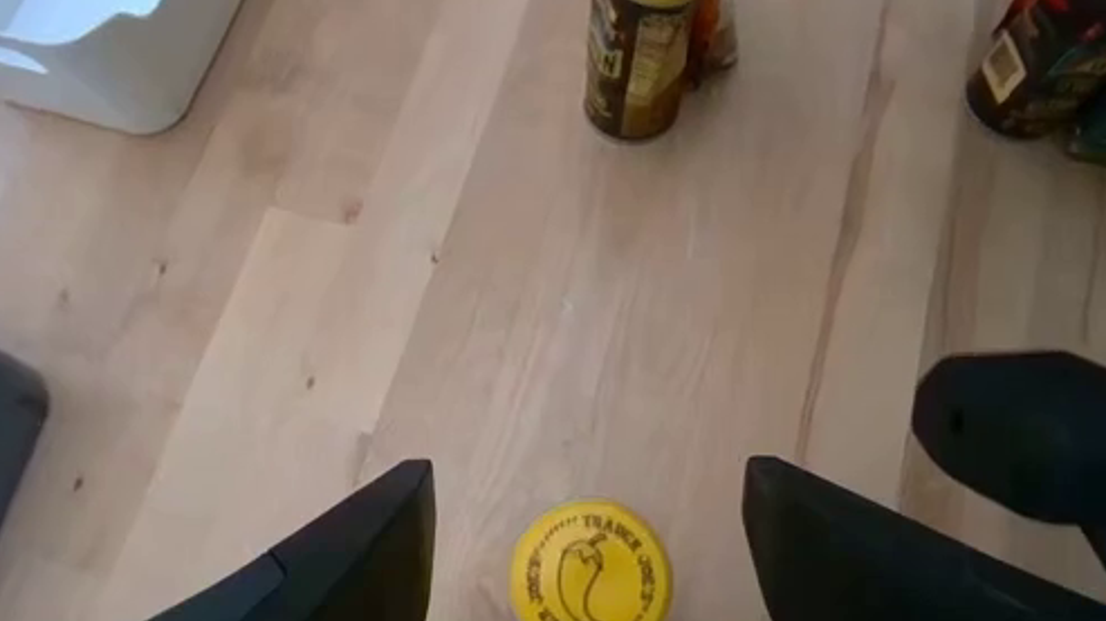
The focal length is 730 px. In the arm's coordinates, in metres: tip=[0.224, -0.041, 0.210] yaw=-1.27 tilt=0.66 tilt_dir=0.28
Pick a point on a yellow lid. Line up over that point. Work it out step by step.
Yellow lid: at (588, 561)
Spot straight below the gripper: (544, 550)
Error right in the image: about 0.013 m
Error up in the image: about -0.003 m
Image right, in the arm's axes = (cos(yaw), sin(yaw)) = (cos(-1.27), sin(-1.27)) = (0.296, -0.955)
Image up, in the arm's axes = (-sin(yaw), cos(yaw)) = (0.955, 0.296)
Move = error right * image right + error up * image up = 0.013 * (0.296, -0.955) + (-0.003) * (0.955, 0.296) = (0.001, -0.013) m
New position = tip + move = (0.224, -0.041) + (0.001, -0.013) = (0.225, -0.054) m
Distance to move = sqrt(0.001^2 + (-0.013)^2) = 0.013 m
Lined up already (within 0.02 m)? 0.013 < 0.02, so yes
